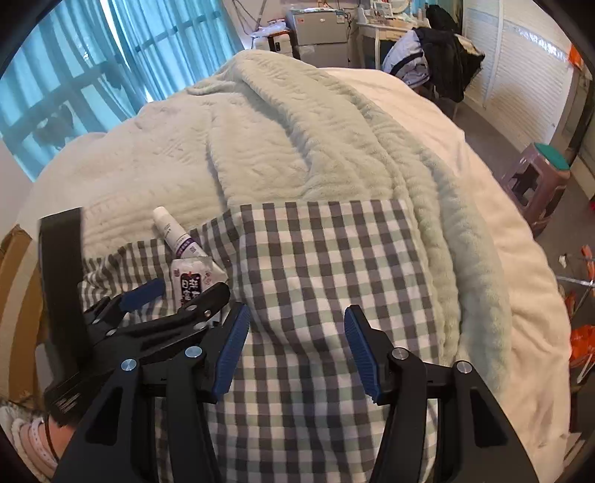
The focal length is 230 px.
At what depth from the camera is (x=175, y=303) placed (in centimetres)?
20.6

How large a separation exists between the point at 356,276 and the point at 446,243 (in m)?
0.112

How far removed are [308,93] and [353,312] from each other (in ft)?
1.134

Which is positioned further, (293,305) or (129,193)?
(129,193)

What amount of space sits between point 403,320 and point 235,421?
153mm

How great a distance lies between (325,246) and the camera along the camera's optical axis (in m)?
0.187

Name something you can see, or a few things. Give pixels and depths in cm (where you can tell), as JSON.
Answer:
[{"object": "purple stool", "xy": [539, 178]}, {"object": "pale green fleece blanket", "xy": [279, 130], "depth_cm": 26.8}, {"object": "checked cloth", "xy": [316, 260], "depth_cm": 18.3}]

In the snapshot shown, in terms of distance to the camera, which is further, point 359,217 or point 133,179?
point 133,179

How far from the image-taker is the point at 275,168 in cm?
23.6

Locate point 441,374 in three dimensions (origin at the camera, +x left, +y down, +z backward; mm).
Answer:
(-55, 48, -65)

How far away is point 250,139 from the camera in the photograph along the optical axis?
264 mm

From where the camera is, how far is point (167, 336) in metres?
0.111

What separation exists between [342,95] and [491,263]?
33.9 cm

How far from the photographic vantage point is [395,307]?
6.34 inches

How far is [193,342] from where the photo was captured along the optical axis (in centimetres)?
11.3

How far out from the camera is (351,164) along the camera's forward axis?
0.754 feet

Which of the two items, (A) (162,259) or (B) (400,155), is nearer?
(A) (162,259)

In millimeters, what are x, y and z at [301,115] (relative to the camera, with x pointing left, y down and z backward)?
(-5, -166, -251)
